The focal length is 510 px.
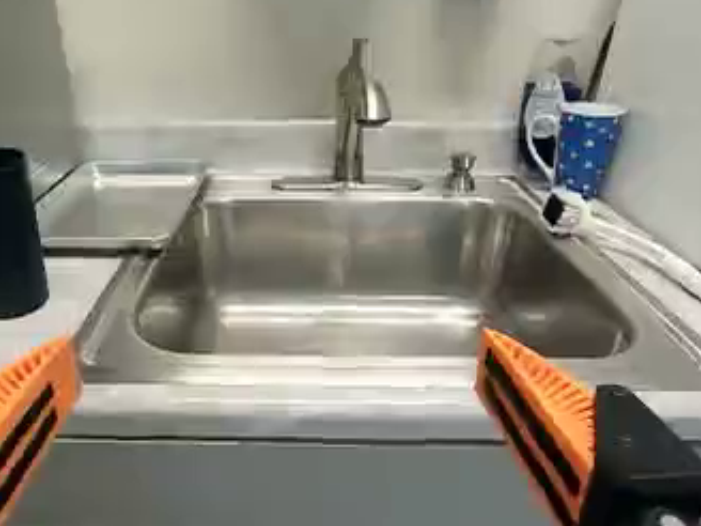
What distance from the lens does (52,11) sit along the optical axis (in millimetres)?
666

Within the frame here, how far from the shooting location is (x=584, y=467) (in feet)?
0.427

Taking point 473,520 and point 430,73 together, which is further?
point 430,73

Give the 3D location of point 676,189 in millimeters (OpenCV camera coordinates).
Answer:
(407, -96, 695)

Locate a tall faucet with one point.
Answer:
(353,116)

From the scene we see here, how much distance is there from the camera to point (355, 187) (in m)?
0.812

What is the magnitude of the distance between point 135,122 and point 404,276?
0.533 meters

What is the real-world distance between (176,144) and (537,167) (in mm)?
617

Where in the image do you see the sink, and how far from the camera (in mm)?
(370, 285), 847 mm

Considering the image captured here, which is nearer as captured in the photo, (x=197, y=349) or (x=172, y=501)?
(x=172, y=501)

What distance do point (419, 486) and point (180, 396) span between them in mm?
223

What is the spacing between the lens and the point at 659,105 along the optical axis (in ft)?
2.371

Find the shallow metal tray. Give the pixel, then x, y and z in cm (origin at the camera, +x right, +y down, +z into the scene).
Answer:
(120, 180), at (-39.3, -14.1, 80.5)

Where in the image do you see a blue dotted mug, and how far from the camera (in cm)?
(588, 146), 77.8 cm

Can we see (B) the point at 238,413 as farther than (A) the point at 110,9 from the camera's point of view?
No

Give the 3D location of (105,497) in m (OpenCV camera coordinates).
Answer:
(-0.222, 0.212, 0.440)

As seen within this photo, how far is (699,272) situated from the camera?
0.599 metres

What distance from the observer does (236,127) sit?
0.845 m

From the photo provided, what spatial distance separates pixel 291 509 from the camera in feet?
1.525

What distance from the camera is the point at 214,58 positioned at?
80.7 cm

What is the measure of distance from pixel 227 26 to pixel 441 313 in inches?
22.98
